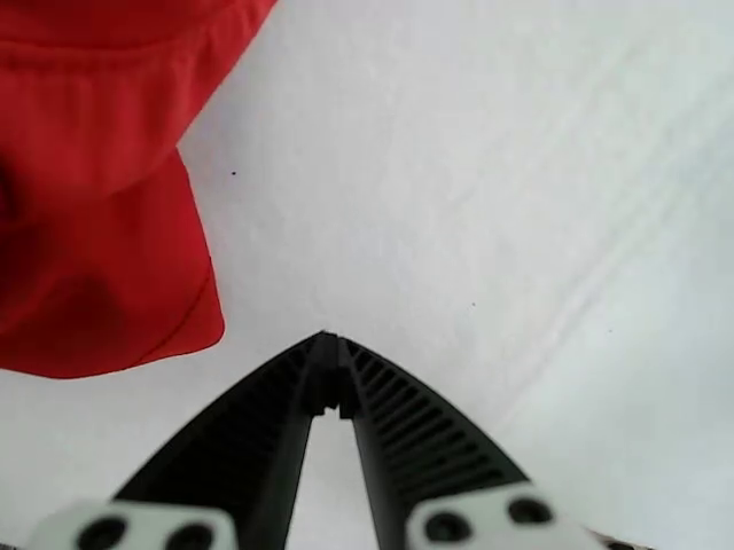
camera range to the surface at (86, 31): 7.4 cm.
depth to the red shirt located at (93, 171): 8.6 cm.
depth of the surface at (99, 313): 12.9 cm.
the surface at (611, 360) camera distance: 18.7 cm.
the surface at (642, 269) depth: 16.8 cm.
